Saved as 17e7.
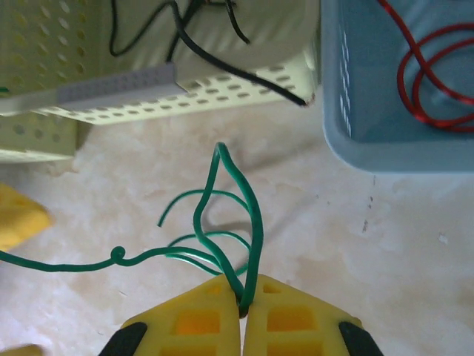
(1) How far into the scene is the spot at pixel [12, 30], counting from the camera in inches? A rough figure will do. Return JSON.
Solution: {"result_in": 8}
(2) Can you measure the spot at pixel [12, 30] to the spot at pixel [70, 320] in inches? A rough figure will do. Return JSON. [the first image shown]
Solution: {"result_in": 9}
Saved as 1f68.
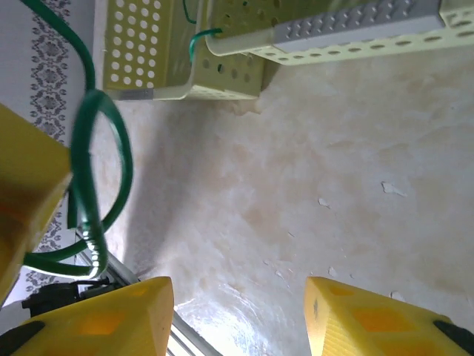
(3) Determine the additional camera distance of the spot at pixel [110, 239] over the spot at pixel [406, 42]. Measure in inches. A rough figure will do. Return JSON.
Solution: {"result_in": 16}
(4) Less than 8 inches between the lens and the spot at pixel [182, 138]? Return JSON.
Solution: {"result": false}
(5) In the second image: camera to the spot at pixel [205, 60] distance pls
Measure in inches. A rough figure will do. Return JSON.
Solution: {"result_in": 8}
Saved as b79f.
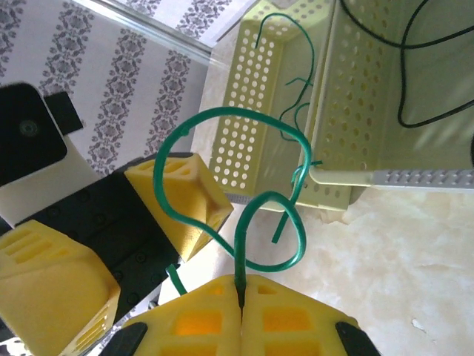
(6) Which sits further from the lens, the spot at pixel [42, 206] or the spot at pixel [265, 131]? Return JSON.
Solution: {"result": "spot at pixel [265, 131]"}
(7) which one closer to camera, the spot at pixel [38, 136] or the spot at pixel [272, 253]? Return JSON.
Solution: {"result": "spot at pixel [38, 136]"}
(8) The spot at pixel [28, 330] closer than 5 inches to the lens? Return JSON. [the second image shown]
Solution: {"result": true}
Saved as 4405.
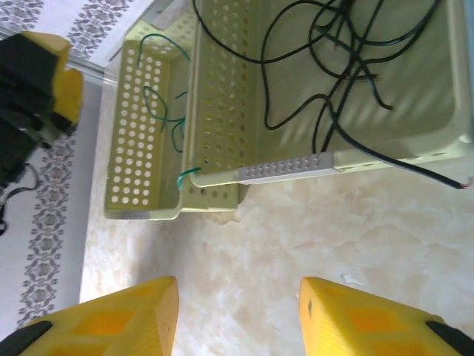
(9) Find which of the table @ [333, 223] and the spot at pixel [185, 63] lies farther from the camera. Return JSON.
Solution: {"result": "spot at pixel [185, 63]"}
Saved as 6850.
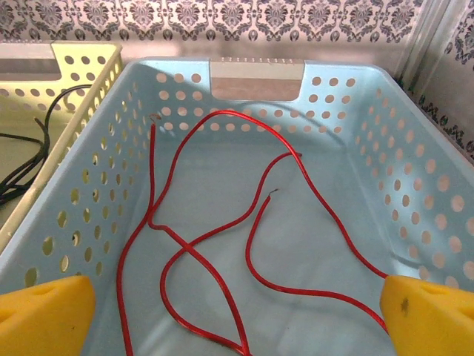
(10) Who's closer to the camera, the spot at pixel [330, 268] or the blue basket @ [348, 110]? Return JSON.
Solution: {"result": "spot at pixel [330, 268]"}
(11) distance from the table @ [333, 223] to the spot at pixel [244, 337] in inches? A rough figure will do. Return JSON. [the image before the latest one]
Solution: {"result_in": 6}
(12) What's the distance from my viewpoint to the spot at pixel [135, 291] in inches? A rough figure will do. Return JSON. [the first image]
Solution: {"result_in": 9}
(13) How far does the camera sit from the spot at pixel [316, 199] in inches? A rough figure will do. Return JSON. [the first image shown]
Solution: {"result_in": 7}
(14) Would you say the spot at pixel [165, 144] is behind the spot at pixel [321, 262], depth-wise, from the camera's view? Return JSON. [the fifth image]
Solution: {"result": true}
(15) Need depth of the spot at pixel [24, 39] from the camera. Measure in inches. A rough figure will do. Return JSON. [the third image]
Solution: {"result_in": 26}
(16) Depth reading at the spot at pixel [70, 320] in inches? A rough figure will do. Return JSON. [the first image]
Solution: {"result_in": 10}
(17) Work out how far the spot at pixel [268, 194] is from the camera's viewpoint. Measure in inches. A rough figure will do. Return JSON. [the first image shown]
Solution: {"result_in": 8}
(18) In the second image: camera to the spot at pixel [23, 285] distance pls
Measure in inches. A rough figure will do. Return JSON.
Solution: {"result_in": 27}
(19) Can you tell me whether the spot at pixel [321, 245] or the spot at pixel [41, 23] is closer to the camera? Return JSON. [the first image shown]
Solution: {"result": "spot at pixel [321, 245]"}
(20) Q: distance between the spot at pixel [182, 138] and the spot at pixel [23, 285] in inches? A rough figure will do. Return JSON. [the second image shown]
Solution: {"result_in": 24}
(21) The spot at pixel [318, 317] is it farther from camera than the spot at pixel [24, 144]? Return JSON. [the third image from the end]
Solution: {"result": false}
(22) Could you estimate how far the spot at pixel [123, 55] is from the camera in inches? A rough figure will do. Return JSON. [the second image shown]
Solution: {"result_in": 14}
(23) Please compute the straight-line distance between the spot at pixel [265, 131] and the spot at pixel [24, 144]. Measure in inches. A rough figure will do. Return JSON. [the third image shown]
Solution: {"result_in": 14}
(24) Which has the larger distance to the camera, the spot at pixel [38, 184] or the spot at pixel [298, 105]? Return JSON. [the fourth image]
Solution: {"result": "spot at pixel [38, 184]"}
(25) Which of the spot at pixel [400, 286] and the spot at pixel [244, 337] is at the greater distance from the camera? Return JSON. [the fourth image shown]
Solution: {"result": "spot at pixel [244, 337]"}
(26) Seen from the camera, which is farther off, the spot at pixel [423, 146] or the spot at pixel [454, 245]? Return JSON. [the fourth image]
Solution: {"result": "spot at pixel [454, 245]"}
